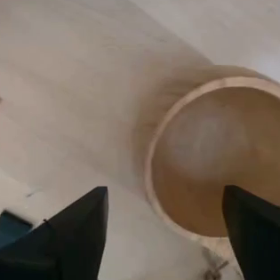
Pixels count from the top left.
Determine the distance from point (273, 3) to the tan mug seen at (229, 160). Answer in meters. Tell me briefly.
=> Around 0.104 meters.
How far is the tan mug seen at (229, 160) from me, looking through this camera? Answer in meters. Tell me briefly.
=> About 0.201 meters.
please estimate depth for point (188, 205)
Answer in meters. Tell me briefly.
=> 0.162 meters from the camera.
